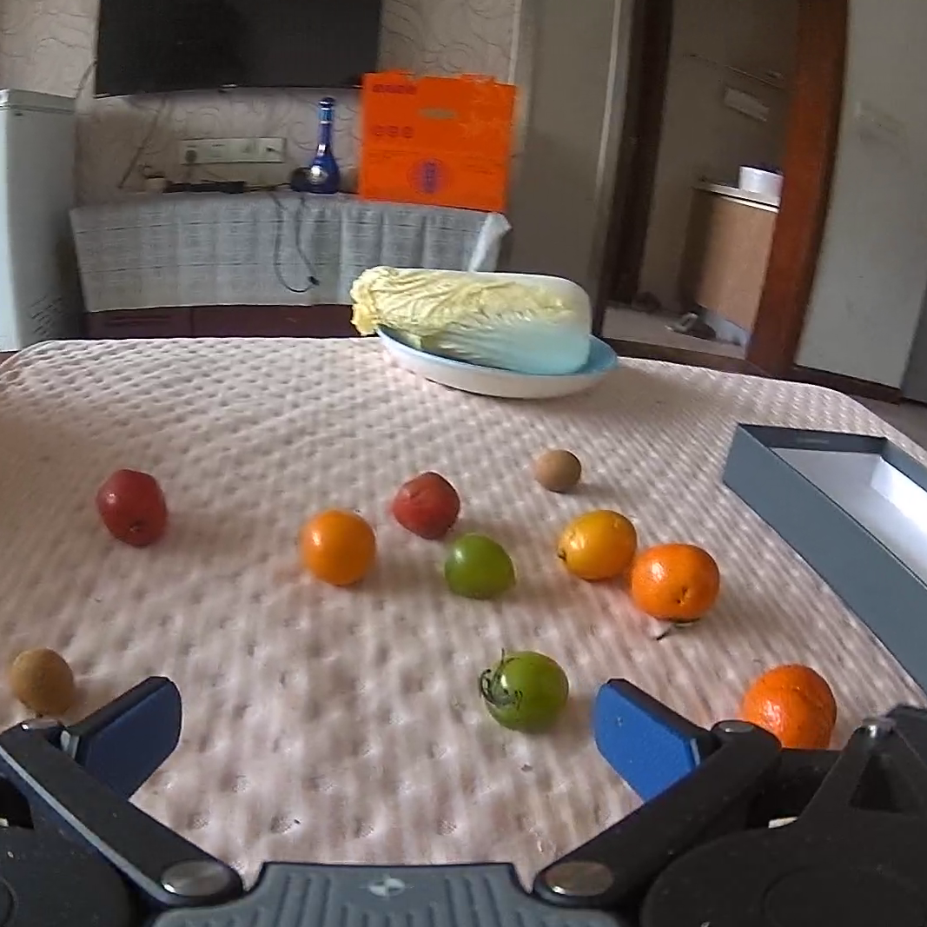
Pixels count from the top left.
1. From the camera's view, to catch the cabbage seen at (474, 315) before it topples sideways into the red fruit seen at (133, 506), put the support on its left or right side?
left
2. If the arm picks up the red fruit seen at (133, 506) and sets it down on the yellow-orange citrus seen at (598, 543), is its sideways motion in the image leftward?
no
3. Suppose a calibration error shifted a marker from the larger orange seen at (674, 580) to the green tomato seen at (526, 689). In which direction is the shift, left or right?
left
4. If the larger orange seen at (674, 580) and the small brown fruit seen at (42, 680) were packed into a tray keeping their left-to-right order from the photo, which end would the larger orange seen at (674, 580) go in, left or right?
right
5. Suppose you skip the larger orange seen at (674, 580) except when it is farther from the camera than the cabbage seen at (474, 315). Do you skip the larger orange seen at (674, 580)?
yes
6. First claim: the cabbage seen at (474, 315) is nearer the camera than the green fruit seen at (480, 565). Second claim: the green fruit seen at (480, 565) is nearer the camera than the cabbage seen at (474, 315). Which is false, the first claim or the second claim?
the first claim
